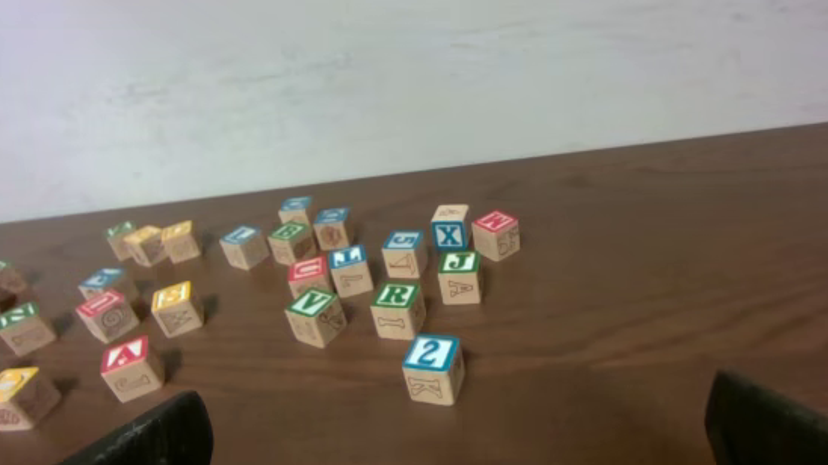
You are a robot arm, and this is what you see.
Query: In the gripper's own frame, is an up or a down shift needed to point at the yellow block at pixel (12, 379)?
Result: Down.
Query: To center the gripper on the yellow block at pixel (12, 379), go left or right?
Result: Left.
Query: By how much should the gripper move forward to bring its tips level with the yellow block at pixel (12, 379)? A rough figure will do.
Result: ~20 centimetres.
